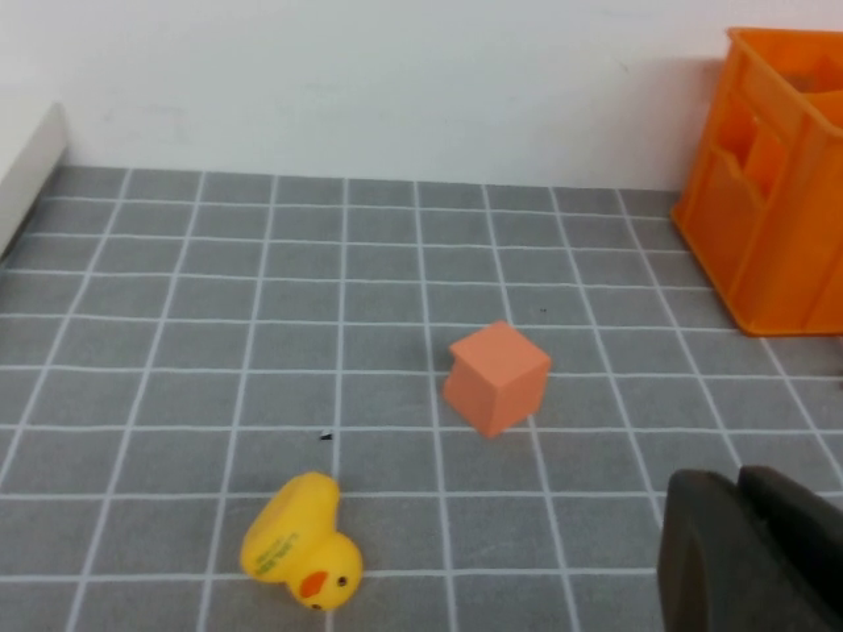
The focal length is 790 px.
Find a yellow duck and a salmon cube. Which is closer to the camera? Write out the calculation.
Yellow duck: pixel (299, 543), depth ≈ 30.0 cm
Salmon cube: pixel (494, 377), depth ≈ 37.7 cm
Compare the depths: 30.0 < 37.7
Closer to the camera: yellow duck
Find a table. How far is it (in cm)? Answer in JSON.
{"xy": [198, 329], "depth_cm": 44.7}
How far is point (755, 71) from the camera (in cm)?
46.5
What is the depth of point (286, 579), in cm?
30.6
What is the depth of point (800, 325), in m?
0.468
